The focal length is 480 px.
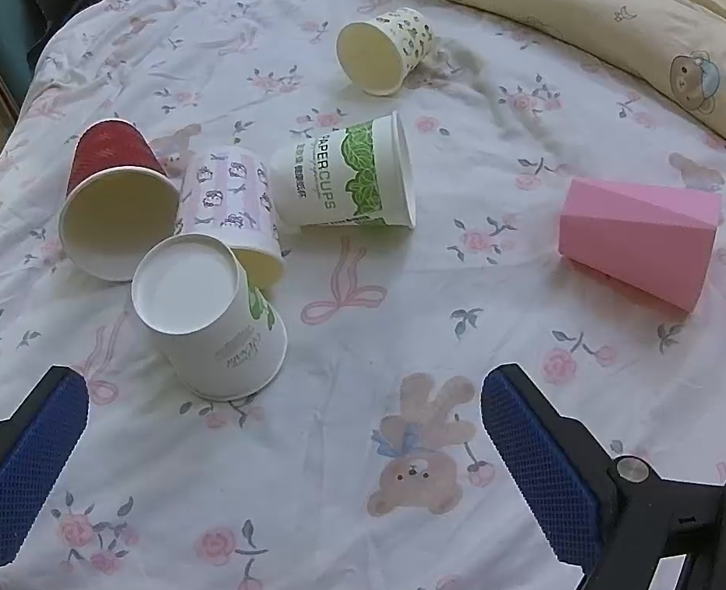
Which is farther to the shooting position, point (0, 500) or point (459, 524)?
point (459, 524)

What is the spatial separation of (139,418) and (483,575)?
205mm

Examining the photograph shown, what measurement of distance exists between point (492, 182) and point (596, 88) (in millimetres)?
150

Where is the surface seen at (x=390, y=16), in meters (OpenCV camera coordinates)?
(0.032, -0.240, 0.371)

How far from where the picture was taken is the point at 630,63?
0.349m

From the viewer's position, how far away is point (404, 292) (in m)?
0.289

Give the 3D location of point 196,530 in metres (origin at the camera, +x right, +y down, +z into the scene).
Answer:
(-0.080, 0.125, 0.217)

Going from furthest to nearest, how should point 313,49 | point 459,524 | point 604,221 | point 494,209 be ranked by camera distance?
point 313,49
point 494,209
point 604,221
point 459,524

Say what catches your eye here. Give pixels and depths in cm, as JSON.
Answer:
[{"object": "small patterned cup", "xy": [382, 51], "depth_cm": 36.7}, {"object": "red ribbed cup", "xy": [117, 199], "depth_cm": 27.0}, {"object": "pink-patterned cup", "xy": [230, 206], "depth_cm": 25.0}, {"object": "pink faceted cup", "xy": [639, 238], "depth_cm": 23.7}]

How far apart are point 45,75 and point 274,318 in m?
0.496

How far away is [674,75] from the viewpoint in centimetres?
31.5

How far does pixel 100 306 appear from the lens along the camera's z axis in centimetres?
29.6

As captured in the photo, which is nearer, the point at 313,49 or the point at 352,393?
the point at 352,393

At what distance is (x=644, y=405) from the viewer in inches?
8.93

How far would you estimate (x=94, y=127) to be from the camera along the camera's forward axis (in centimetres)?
32.4

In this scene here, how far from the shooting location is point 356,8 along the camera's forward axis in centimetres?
49.3

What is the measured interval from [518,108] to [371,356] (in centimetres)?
24.1

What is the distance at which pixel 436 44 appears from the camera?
0.422 m
